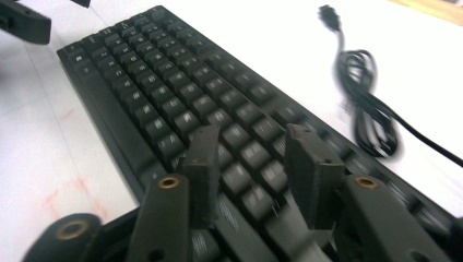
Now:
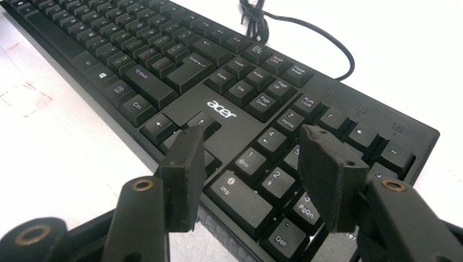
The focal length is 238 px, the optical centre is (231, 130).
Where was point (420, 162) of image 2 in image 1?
out of view
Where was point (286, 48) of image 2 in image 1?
[415, 164]
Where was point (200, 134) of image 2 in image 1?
on the gripper
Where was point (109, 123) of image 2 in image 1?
out of view
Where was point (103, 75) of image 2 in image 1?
hidden
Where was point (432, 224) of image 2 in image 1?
on the gripper
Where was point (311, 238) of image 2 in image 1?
out of view
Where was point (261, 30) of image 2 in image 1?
[387, 142]
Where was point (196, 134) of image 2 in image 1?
on the gripper
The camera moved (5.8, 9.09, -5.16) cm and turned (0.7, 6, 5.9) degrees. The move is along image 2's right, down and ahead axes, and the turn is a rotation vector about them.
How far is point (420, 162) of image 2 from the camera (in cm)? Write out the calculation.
In image 1: out of view, so can't triangulate
Depth by eye ≈ 12.9 cm
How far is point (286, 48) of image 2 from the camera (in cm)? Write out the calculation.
In image 1: (415, 164)
Lens distortion: small
With the camera's turn undone = (415, 164) rotated by (-0.7, -6, -5.9) degrees = (381, 148)
Parallax in y = 148 - 48 = 100 px
Pixels from centre = 148 - 130 = 18 px
Depth = (focal length · move down - pixels from centre · move ahead) / parallax = (238 · 9.09 - 18 · (-5.16)) / 100 = (2163.42 - (-92.88)) / 100 = 2256.3 / 100 = 22.6 cm
